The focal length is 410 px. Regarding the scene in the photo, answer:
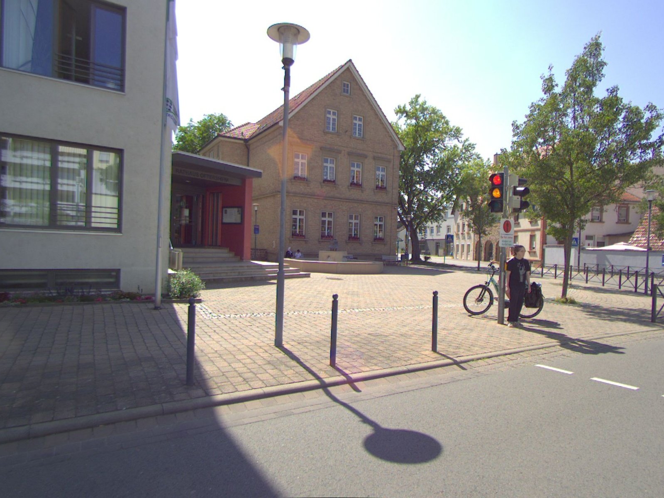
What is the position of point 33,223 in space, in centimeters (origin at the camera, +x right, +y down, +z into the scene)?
(-665, -54, 916)

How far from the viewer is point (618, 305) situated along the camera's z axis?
12.3 m

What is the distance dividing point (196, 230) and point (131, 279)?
9.98m

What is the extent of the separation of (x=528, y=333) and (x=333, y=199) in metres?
25.6

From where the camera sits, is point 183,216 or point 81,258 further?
point 183,216

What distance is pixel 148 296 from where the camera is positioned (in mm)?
9107

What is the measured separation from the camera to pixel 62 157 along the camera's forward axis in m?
9.66

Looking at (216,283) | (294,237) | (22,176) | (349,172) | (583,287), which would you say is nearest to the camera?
(22,176)

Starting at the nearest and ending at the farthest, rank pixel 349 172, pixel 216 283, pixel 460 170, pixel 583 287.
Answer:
pixel 216 283 → pixel 583 287 → pixel 349 172 → pixel 460 170

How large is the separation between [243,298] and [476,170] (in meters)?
34.5

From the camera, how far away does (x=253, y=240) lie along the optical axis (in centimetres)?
3360

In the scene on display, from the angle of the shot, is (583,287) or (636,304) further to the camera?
(583,287)

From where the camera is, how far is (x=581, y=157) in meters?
12.3

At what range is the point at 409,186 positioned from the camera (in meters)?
40.8

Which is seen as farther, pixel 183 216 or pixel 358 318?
pixel 183 216

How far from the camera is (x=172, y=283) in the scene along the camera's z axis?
31.4 feet

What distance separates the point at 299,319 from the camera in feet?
26.1

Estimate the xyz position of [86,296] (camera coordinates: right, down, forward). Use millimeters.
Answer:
(-5118, 939, 8546)

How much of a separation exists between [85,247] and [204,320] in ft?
13.6

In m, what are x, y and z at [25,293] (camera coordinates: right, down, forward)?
(-6.12, 0.85, 8.22)

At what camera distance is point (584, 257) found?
36465 millimetres

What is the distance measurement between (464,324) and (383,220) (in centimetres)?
2694

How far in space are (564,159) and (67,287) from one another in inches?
560
